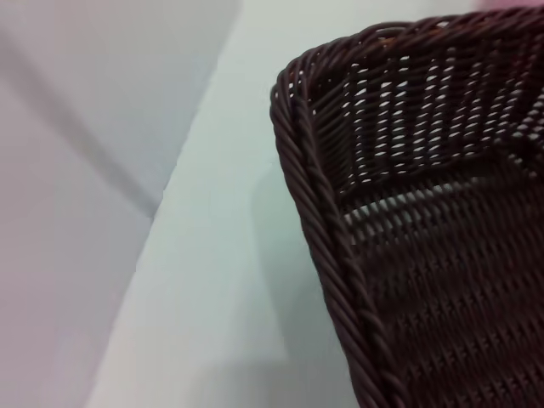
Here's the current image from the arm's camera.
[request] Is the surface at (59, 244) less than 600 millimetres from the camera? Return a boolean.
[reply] true
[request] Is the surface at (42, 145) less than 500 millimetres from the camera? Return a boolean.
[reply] true
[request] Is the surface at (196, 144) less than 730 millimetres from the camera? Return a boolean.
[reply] true
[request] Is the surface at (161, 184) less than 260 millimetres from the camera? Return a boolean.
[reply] false
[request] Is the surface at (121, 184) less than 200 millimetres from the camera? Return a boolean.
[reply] false
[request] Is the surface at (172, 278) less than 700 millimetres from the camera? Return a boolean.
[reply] true
